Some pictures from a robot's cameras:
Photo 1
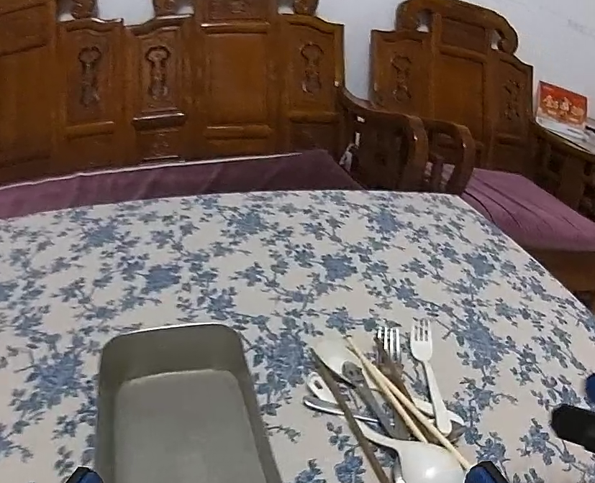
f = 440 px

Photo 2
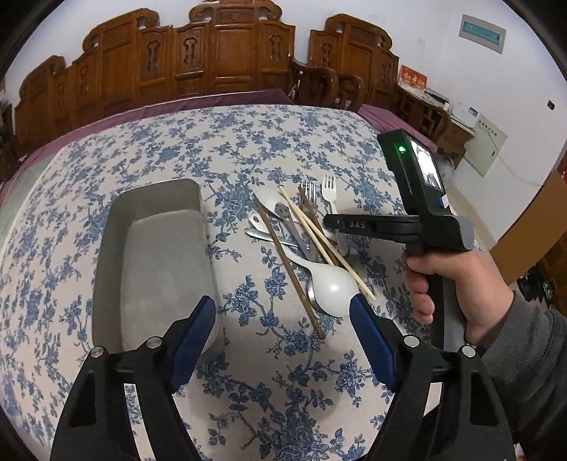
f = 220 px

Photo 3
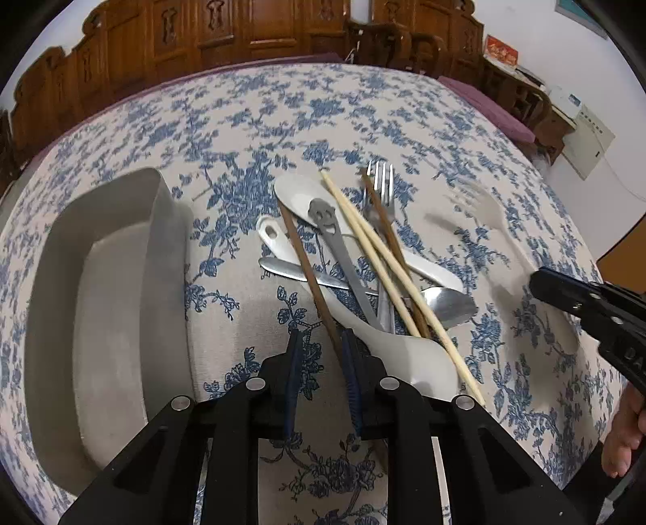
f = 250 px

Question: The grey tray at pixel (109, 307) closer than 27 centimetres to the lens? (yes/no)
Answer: yes

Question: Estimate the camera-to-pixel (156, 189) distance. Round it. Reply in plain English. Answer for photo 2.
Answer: Estimated at 24 centimetres.

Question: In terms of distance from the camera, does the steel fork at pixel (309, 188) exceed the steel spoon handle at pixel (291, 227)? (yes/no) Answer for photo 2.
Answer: yes

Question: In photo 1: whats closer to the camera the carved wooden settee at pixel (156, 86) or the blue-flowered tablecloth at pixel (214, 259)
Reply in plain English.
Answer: Looks like the blue-flowered tablecloth.

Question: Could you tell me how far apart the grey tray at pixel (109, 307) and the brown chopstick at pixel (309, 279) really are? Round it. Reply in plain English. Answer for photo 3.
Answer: 15 centimetres or so.

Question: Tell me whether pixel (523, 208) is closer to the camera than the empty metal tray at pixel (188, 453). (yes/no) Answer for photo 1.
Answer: no

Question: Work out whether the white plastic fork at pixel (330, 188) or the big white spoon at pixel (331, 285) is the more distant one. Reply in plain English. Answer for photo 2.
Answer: It's the white plastic fork.

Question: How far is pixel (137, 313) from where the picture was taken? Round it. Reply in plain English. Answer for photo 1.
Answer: Somewhere near 47 centimetres.

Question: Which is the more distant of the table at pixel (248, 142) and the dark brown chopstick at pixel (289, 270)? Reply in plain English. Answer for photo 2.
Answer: Looks like the table.

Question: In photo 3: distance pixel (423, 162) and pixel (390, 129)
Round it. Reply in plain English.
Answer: My estimate is 7 centimetres.

